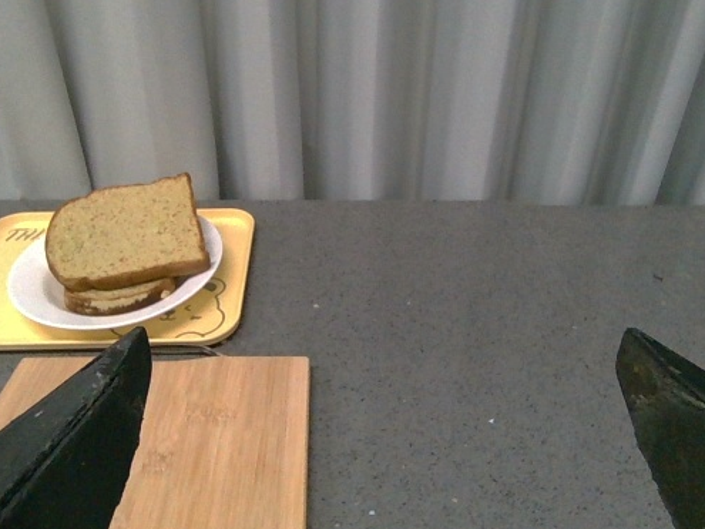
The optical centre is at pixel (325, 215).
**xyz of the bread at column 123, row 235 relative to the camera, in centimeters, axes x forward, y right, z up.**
51.4, -18.3, -1.9

